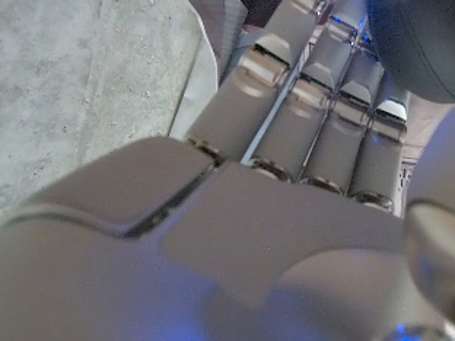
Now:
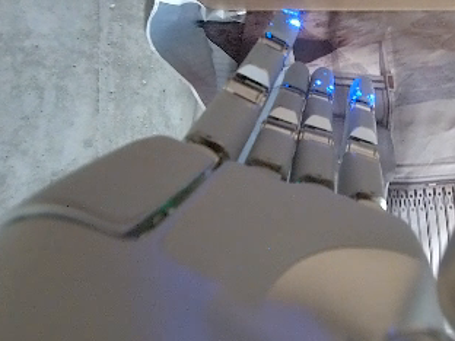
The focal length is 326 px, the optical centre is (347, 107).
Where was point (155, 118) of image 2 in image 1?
[155, 42]
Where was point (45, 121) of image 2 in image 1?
[44, 6]
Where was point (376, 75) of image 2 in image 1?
hidden
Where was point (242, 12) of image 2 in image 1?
out of view
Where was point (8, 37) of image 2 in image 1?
out of view
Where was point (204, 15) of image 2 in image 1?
out of view
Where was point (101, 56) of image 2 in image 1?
out of view
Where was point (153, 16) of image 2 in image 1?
out of view
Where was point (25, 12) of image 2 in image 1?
out of view
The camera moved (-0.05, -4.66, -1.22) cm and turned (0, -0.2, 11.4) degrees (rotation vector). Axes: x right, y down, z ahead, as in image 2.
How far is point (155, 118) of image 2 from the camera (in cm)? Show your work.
Match in image 1: (155, 42)
Lens distortion: small, but non-square pixels can throw off triangulation
Depth by eye ≈ 49.5 cm
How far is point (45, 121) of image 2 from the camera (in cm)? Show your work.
Match in image 1: (44, 6)
Lens distortion: small, but non-square pixels can throw off triangulation
Depth by eye ≈ 34.8 cm
